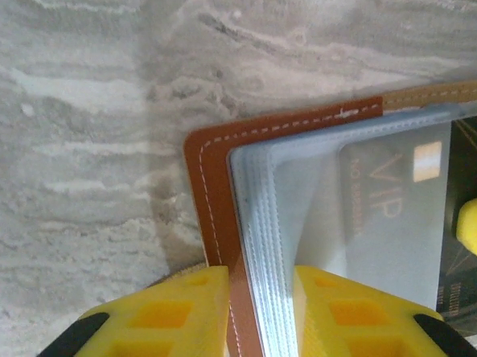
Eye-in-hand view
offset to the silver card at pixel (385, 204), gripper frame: right by 3.6 cm, up by 2.2 cm, forward by 0.9 cm
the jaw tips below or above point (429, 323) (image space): above
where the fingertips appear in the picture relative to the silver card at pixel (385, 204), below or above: below
